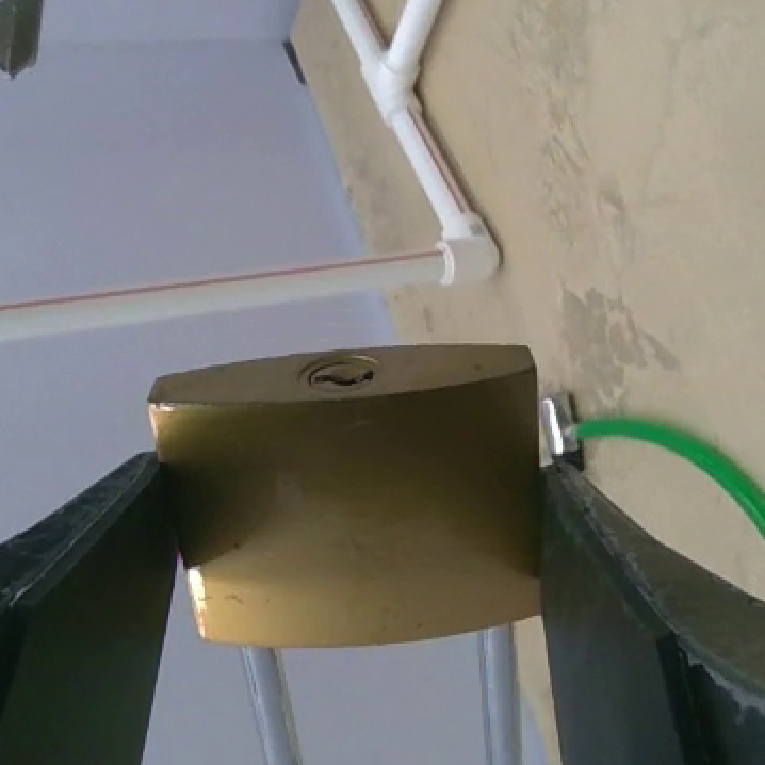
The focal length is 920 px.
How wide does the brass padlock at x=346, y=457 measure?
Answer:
53 millimeters.
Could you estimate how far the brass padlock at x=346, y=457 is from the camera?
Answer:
128 millimeters.
